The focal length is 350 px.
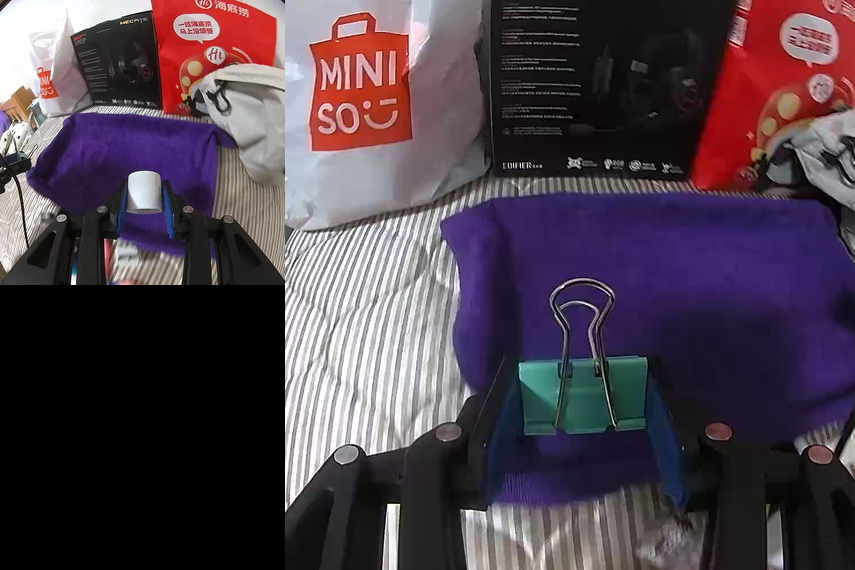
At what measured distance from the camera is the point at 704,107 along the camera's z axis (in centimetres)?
28.8

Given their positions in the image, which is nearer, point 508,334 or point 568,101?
point 508,334

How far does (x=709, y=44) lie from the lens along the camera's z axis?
0.235m

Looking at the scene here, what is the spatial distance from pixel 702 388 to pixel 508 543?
5.94 inches

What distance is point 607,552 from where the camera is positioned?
5.84 inches

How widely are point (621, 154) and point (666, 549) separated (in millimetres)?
329

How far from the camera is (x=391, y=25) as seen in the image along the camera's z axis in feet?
0.526

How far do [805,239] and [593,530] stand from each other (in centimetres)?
31.5

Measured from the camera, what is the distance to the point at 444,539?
0.046m

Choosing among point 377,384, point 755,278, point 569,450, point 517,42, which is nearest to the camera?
point 569,450

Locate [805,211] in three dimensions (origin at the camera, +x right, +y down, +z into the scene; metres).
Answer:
(0.236, -0.072, 0.288)

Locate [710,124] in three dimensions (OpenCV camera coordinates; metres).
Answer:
(0.139, -0.159, 0.300)

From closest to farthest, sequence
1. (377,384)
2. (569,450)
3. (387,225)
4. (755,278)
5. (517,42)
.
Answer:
1. (569,450)
2. (377,384)
3. (517,42)
4. (755,278)
5. (387,225)

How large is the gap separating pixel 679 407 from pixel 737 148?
1.028 feet

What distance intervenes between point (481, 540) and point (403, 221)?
0.267m

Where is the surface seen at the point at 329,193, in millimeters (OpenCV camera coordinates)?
(-204, -75, 238)

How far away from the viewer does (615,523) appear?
0.159 m

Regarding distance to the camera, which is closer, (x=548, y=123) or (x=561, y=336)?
(x=561, y=336)

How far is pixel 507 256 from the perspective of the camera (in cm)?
24.9

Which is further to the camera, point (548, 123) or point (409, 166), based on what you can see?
point (548, 123)

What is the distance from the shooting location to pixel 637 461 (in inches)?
6.69

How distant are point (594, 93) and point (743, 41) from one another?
14.6 cm

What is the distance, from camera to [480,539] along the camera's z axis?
0.490 ft
